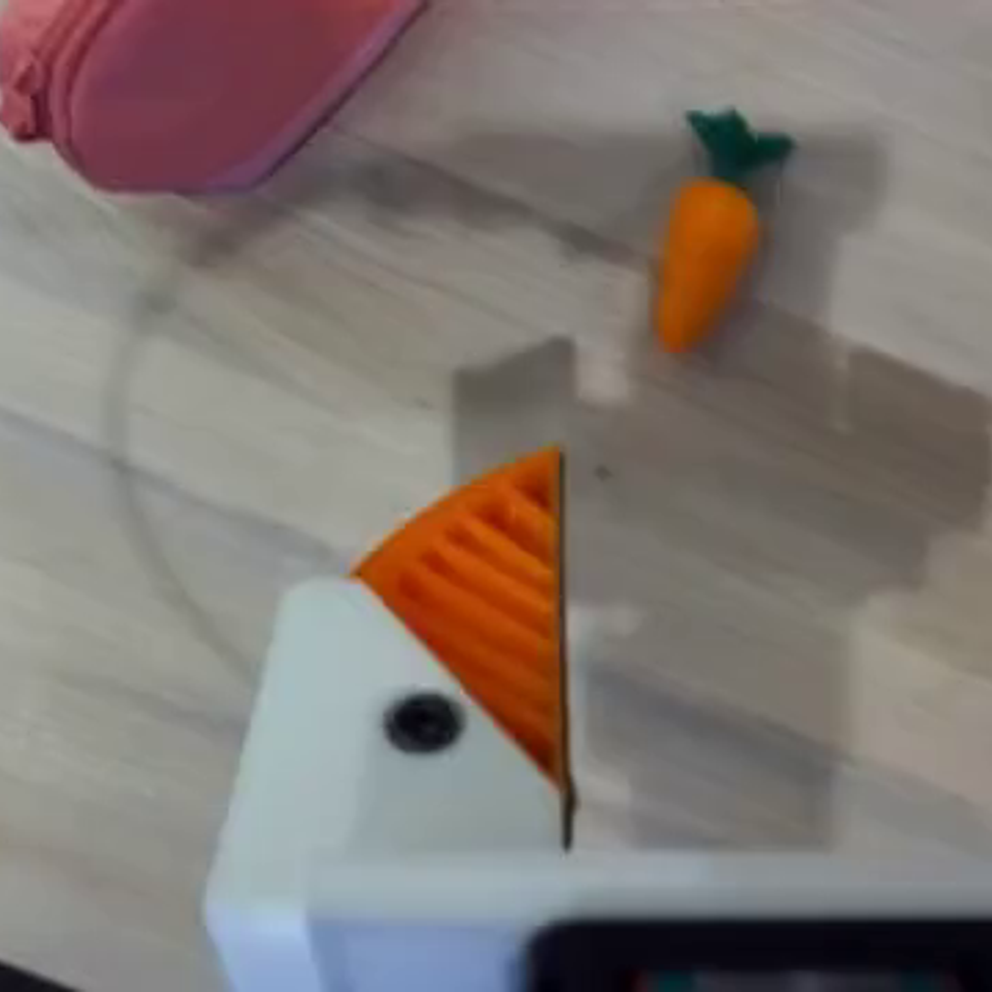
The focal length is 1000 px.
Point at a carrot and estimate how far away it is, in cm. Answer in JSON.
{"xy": [715, 221], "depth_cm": 32.3}
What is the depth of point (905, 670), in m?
0.361
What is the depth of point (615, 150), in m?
0.351
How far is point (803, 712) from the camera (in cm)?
36.5
